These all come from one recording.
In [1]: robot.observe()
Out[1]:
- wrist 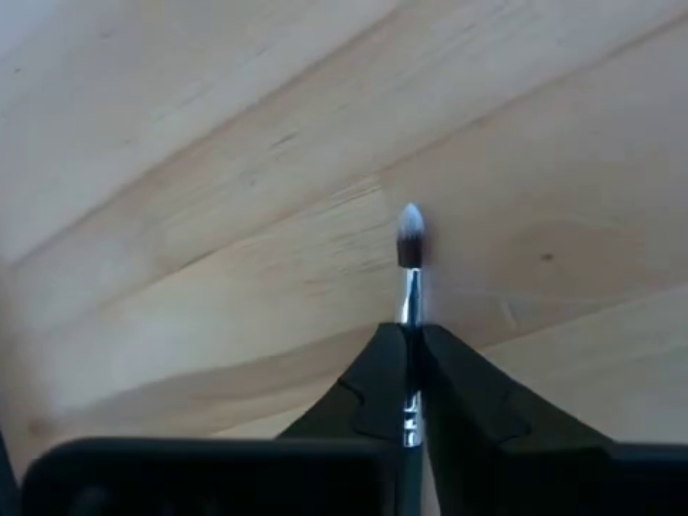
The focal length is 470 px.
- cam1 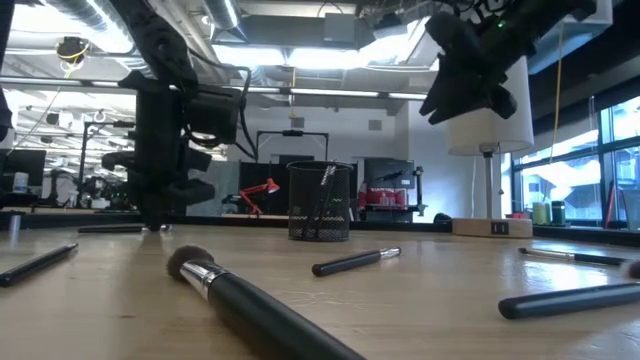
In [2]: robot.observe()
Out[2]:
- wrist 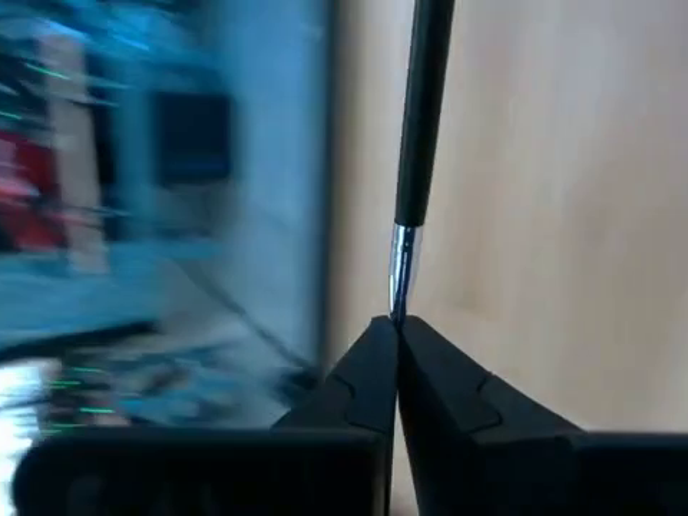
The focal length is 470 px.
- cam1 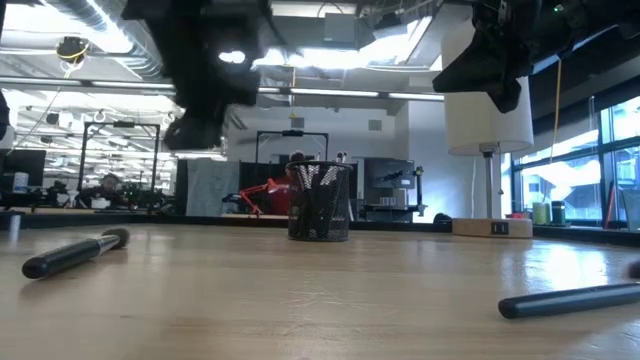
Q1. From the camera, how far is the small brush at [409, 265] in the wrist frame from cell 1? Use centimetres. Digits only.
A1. 11.2

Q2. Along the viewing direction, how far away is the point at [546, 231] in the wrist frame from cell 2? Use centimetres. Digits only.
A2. 22.7

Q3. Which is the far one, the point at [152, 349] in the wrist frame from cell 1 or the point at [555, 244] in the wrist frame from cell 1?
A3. point at [152, 349] in the wrist frame from cell 1

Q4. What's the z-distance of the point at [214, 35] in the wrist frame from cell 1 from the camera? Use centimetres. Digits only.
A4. 13.4

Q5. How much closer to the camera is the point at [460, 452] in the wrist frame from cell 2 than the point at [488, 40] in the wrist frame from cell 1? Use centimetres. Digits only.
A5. 4.5

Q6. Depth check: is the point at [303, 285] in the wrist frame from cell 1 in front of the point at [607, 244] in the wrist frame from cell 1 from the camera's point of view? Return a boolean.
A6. False

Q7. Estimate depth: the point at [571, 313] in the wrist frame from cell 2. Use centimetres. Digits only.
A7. 22.3

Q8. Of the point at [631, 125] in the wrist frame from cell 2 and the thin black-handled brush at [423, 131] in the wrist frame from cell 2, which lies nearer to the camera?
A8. thin black-handled brush at [423, 131] in the wrist frame from cell 2

